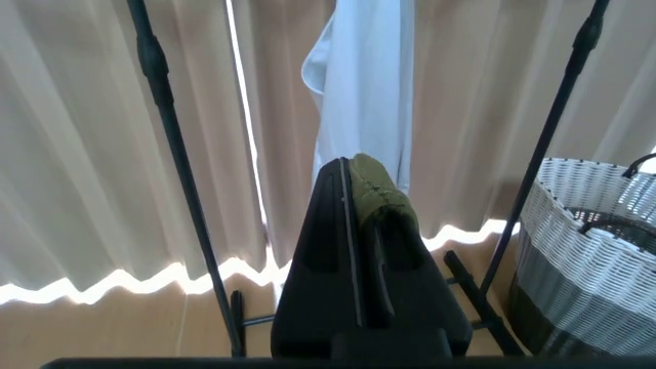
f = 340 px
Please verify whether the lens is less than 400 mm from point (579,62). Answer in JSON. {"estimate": false}
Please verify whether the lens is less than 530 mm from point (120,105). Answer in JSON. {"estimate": false}
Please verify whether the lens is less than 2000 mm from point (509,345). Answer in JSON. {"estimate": true}
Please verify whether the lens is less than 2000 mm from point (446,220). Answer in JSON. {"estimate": true}
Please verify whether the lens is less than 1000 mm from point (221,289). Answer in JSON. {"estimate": true}
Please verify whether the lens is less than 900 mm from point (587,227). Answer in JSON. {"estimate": true}
